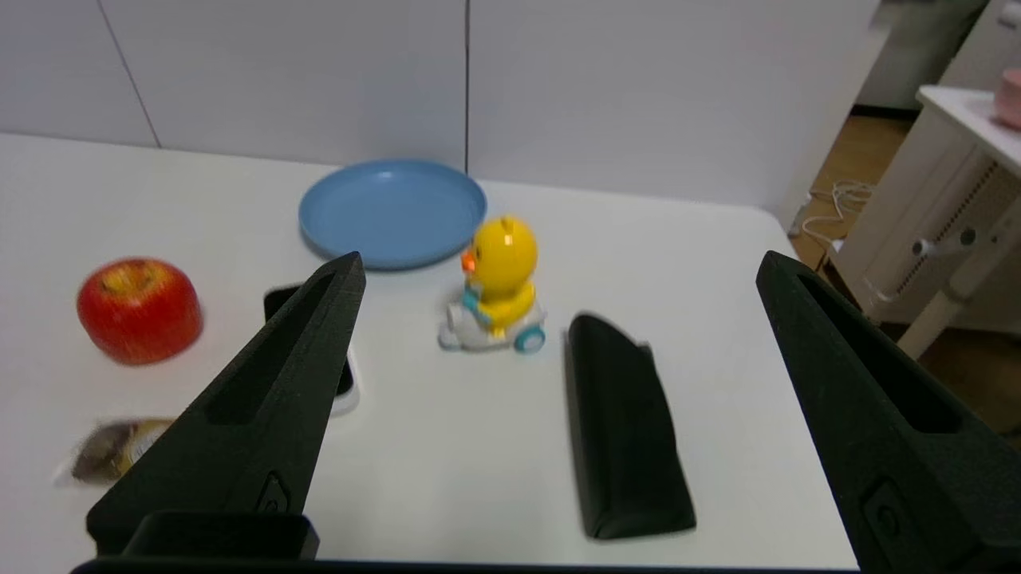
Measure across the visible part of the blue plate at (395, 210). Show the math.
Real span ≈ 19.6 cm
Edge pixels: (299, 214), (484, 214)
Span in pixels = 484 - 299 = 185 px
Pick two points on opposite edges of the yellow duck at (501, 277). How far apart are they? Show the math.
Real span ≈ 4.8 cm
Edge pixels: (466, 277), (530, 277)
Span in pixels = 530 - 466 = 64 px
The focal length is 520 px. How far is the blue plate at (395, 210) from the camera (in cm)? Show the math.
Depth = focal length × real span / span in pixels = 520 × 19.6 / 185 = 55.1 cm
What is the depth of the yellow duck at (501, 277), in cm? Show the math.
Depth = focal length × real span / span in pixels = 520 × 4.8 / 64 = 39.0 cm
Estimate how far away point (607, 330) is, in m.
0.422
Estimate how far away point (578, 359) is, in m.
0.410
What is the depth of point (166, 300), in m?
0.392
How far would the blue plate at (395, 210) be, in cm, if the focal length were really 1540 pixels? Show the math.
Depth = focal length × real span / span in pixels = 1540 × 19.6 / 185 = 163.2 cm
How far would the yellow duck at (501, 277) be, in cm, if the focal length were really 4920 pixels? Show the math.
Depth = focal length × real span / span in pixels = 4920 × 4.8 / 64 = 369.0 cm
